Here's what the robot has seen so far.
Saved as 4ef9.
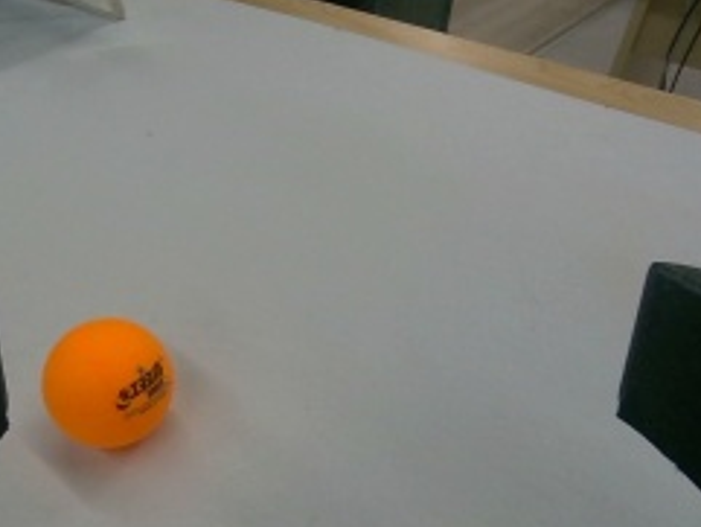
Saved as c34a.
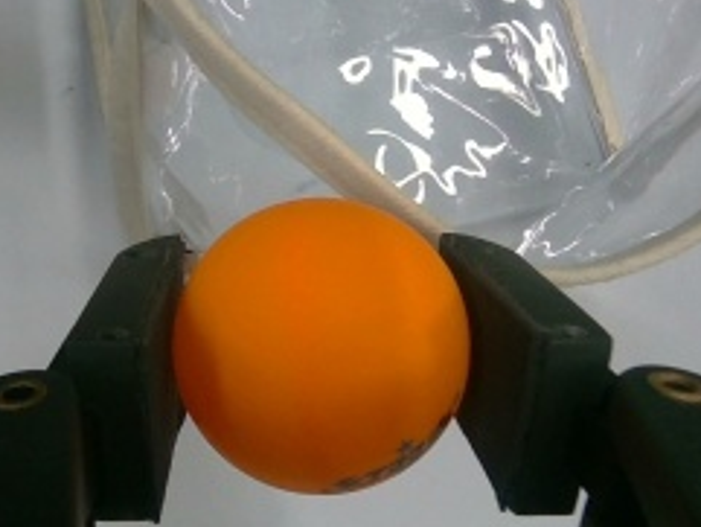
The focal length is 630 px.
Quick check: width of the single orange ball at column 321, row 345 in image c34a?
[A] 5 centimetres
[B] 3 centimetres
[A] 5 centimetres
